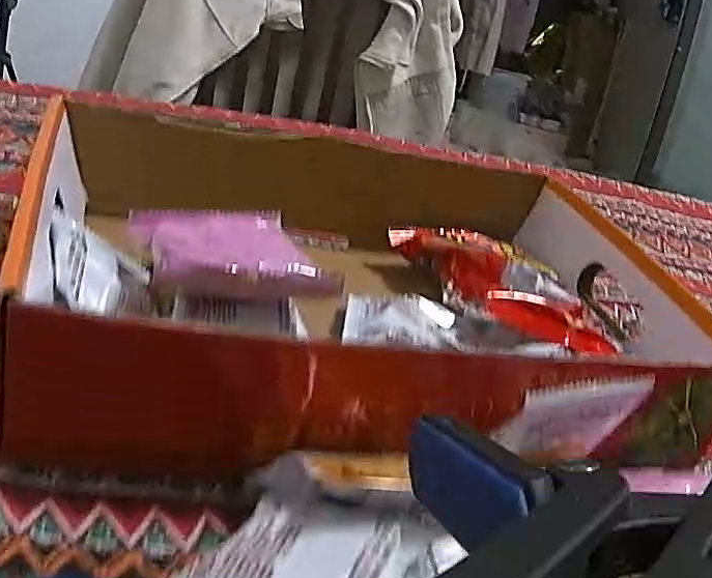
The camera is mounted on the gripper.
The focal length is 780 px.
Prompt: From the surface at x=626, y=53, how far is the surface at x=316, y=418?
Response: 392.1 centimeters

Prompt: Report the depth value at the surface at x=84, y=365.
Response: 22.9 centimeters

Prompt: Camera-wise, the surface at x=316, y=418 or the surface at x=626, y=53, which is closer?
Response: The surface at x=316, y=418

Prompt: What is the distance between the surface at x=129, y=86 and the surface at x=445, y=502, measured point to point?
Response: 109.1 centimeters

Prompt: Of the two, the surface at x=129, y=86 and the surface at x=445, y=502, which is closest to the camera?
Response: The surface at x=445, y=502

